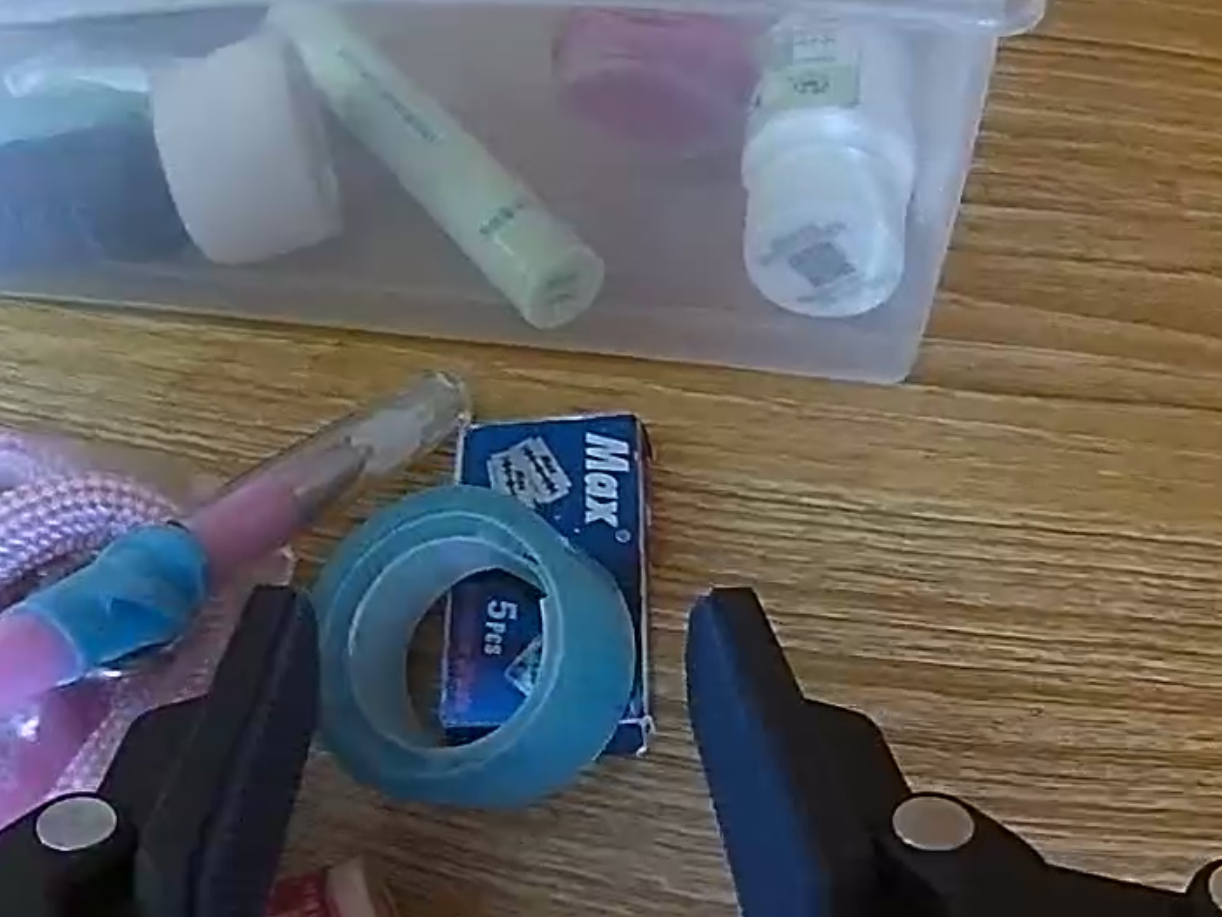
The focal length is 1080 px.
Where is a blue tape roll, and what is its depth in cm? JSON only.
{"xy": [431, 539], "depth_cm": 12.7}
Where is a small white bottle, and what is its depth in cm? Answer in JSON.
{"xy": [828, 129], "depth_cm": 12.3}
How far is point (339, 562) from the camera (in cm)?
12.8
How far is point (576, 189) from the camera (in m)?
0.144
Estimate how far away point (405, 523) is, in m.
0.129
